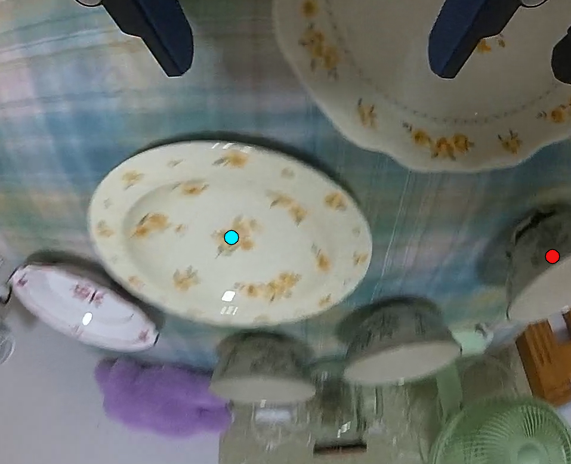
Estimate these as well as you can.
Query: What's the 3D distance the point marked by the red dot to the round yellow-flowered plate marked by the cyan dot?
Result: around 24.8 cm
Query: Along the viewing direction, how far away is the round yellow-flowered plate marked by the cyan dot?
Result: around 28.4 cm
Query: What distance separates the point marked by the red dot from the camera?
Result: around 22.4 cm
